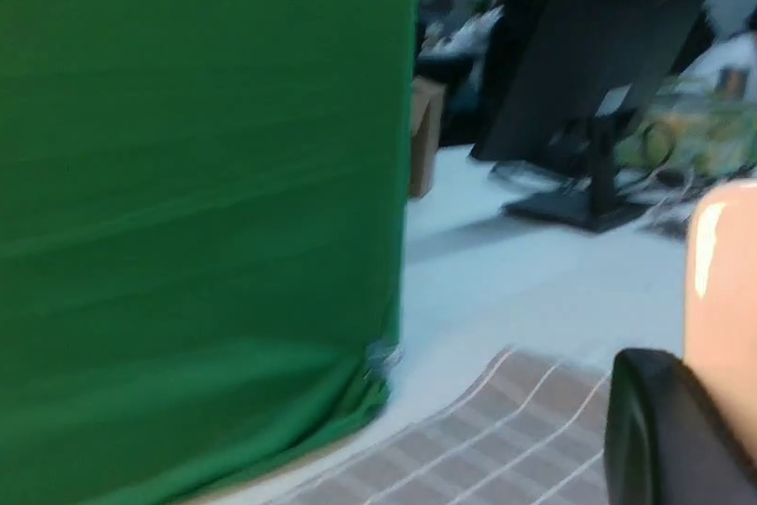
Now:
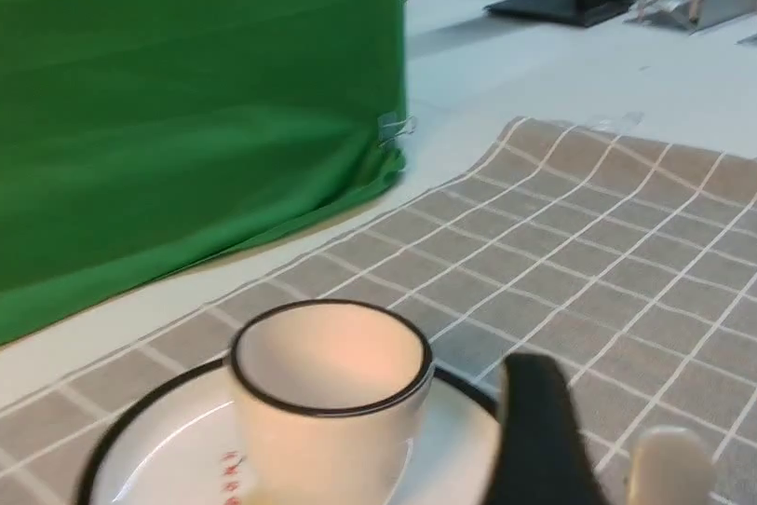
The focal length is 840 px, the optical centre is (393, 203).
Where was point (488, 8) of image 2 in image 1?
[505, 207]
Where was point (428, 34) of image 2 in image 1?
[442, 233]
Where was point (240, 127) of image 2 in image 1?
[218, 371]
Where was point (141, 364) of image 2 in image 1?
out of view
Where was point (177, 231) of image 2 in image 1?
[145, 473]
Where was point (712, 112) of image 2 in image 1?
hidden
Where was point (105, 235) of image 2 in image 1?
[71, 480]
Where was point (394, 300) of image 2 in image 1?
out of view
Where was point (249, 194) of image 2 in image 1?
[222, 433]
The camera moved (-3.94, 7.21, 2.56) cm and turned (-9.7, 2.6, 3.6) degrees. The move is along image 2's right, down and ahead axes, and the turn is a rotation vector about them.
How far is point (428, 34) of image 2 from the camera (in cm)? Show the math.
Match in image 1: (442, 233)
Lens distortion: small
Without the rotation = (442, 233) rotated by (9.7, -2.6, -3.6) degrees = (401, 88)
Parallax in y = 88 - 34 = 54 px
Pixels from centre = 88 - 203 = -115 px
Depth = (focal length · move down - pixels from centre · move ahead) / parallax = (840 · 7.21 - (-115) · 2.56) / 54 = (6056.4 - (-294.4)) / 54 = 6350.8 / 54 = 117.6 cm
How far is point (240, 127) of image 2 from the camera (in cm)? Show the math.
Match in image 1: (218, 371)
Lens distortion: small
Without the rotation = (218, 371) rotated by (9.7, -2.6, -3.6) degrees = (188, 239)
Parallax in y = 239 - 127 = 112 px
Pixels from centre = 239 - 203 = 36 px
Depth = (focal length · move down - pixels from centre · move ahead) / parallax = (840 · 7.21 - 36 · 2.56) / 112 = (6056.4 - 92.16) / 112 = 5964.24 / 112 = 53.3 cm
